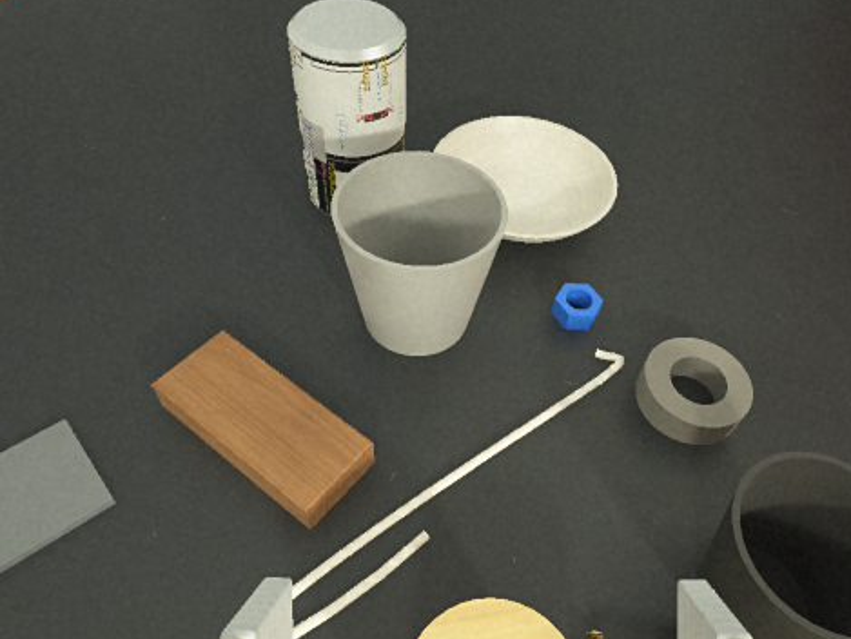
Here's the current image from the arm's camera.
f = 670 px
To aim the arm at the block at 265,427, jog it 0.11 metres to the left and 0.00 metres up.
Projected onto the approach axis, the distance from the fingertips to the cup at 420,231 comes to 0.27 metres.
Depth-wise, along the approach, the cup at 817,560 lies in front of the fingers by 0.18 metres.
